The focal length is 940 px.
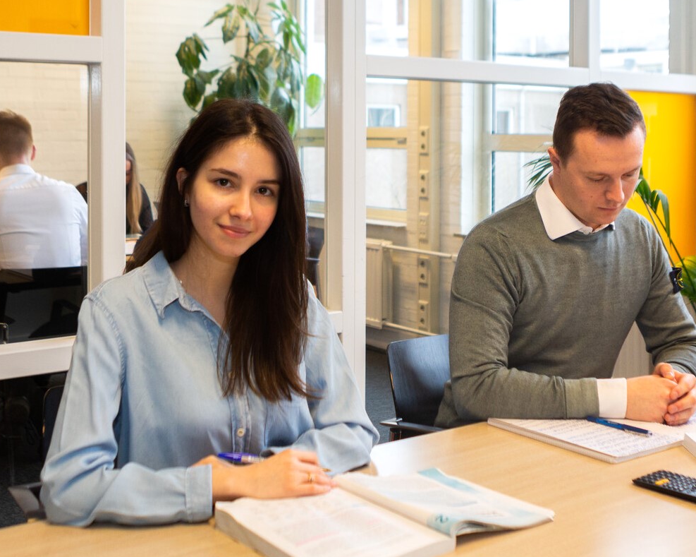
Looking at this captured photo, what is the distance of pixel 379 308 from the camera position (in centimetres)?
346

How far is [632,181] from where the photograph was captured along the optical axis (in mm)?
2313

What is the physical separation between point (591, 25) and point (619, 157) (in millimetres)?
1930

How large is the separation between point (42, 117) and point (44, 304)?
0.53 meters

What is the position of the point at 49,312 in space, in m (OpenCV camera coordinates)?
(-0.86, 0.10, 2.70)

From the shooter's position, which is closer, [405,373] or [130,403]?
[130,403]

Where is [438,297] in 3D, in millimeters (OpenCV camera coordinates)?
(361, 76, 3741)

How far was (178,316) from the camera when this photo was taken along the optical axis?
68.5 inches

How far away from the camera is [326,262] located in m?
3.30

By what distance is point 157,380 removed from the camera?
1.69 meters

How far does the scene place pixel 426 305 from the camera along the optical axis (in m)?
3.72

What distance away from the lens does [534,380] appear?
2.07 metres

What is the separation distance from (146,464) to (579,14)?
3043mm

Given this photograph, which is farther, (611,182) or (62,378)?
(62,378)

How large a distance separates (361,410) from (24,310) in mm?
1266

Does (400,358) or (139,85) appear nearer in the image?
(400,358)

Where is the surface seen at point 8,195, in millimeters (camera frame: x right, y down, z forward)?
(-958, -233, 2640)

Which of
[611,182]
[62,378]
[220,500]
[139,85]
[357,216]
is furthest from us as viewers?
[139,85]

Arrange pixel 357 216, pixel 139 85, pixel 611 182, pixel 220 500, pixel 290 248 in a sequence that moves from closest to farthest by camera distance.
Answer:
pixel 220 500
pixel 290 248
pixel 611 182
pixel 357 216
pixel 139 85

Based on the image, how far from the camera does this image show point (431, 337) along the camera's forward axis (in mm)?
2649

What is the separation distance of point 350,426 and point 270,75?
465 centimetres

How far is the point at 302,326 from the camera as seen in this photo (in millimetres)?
1840

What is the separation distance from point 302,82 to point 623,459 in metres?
4.39
